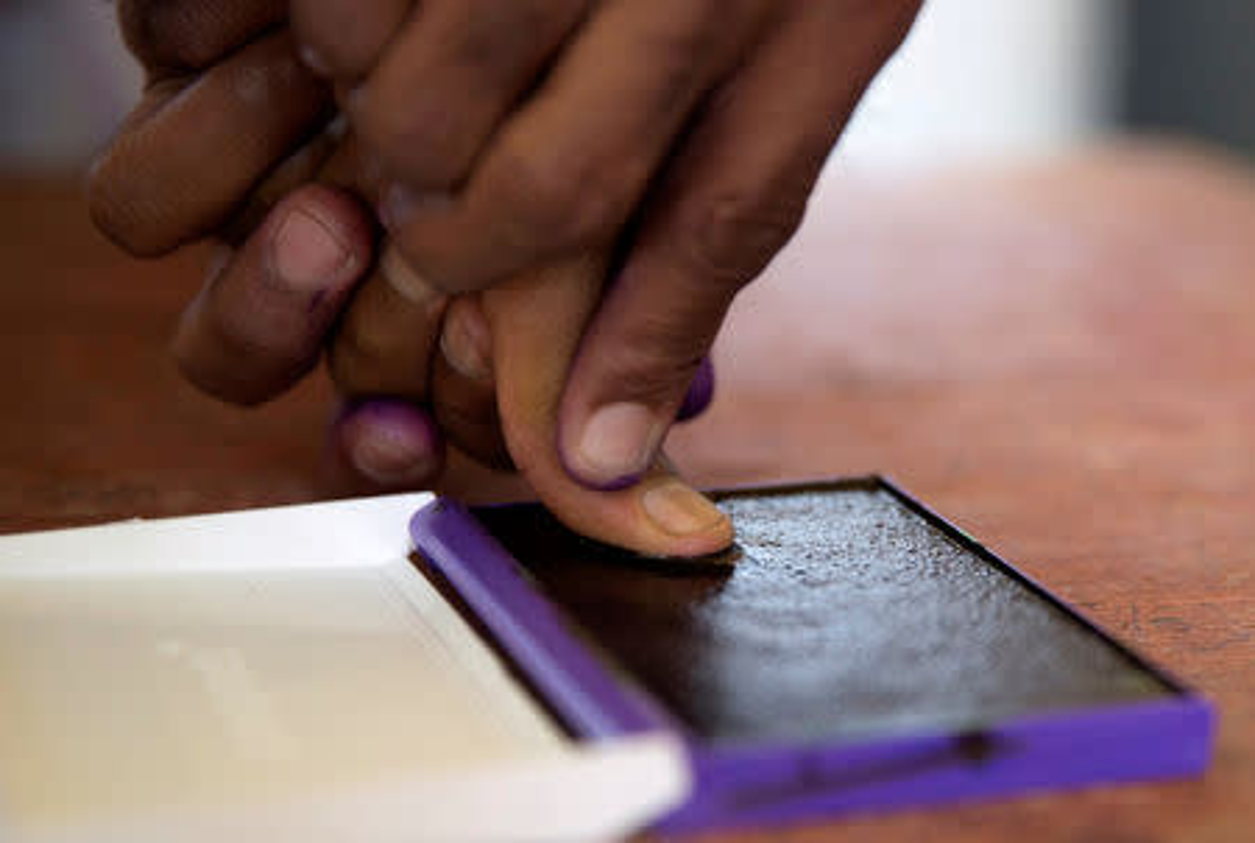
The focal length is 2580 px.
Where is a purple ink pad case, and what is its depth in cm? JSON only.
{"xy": [818, 657], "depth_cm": 33.5}
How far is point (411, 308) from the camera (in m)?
0.444
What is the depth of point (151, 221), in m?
0.456
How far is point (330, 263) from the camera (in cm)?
44.5
